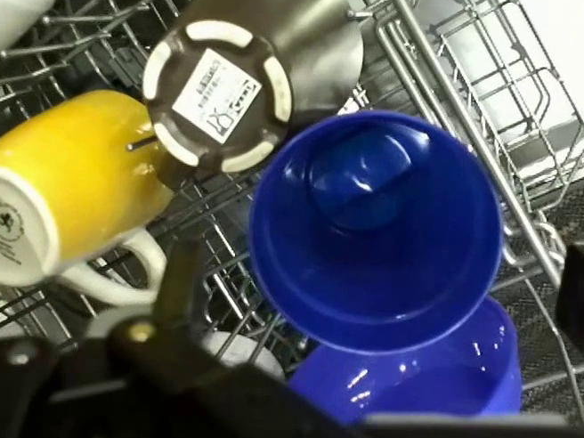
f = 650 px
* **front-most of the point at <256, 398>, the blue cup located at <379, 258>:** The point at <256, 398>.
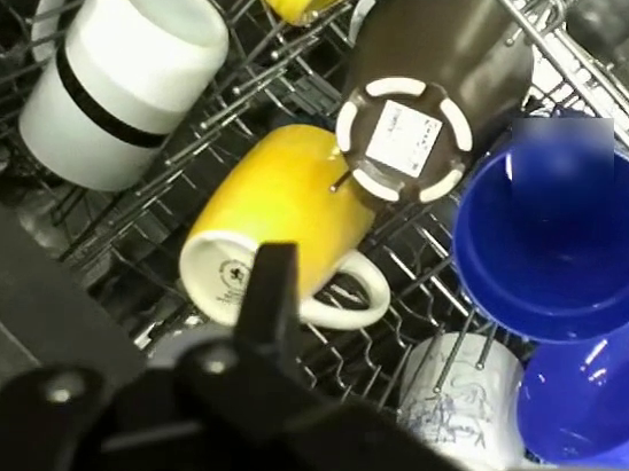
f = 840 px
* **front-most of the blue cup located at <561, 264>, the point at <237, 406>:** The point at <237, 406>.
